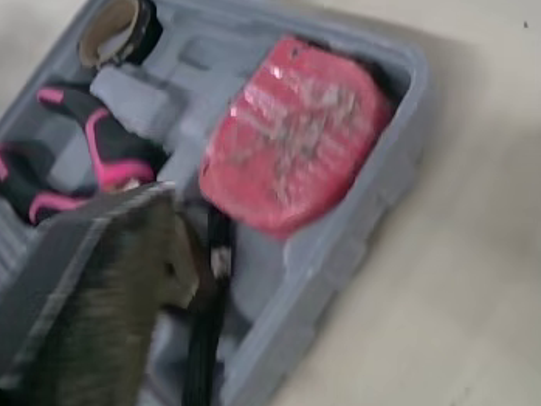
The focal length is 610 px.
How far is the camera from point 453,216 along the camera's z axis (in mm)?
148

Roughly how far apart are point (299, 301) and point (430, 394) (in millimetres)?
38

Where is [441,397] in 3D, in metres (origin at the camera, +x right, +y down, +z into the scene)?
(0.038, 0.043, 0.135)

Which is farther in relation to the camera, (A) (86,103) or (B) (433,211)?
(A) (86,103)

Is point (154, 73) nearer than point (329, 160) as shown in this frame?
No

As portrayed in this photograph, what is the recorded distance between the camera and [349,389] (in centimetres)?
14.9

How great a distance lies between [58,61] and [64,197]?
77 millimetres

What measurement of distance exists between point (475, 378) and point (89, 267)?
94 millimetres

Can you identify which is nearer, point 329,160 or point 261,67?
point 329,160

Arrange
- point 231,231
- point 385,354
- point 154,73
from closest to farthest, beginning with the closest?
point 385,354, point 231,231, point 154,73

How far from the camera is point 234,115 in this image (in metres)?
0.191

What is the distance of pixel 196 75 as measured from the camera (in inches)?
8.72

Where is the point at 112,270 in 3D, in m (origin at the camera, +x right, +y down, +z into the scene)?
(-0.019, 0.008, 0.077)

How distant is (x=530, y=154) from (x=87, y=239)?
109 millimetres

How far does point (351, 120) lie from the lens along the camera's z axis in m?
0.159

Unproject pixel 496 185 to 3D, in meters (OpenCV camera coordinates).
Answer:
(0.055, -0.004, 0.144)

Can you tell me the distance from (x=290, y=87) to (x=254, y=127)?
0.052 feet

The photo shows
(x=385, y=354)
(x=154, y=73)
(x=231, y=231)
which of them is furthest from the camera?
(x=154, y=73)

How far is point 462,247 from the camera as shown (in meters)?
0.144

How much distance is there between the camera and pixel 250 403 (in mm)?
153

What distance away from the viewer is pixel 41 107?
0.904 ft

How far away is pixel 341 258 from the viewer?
15.5cm
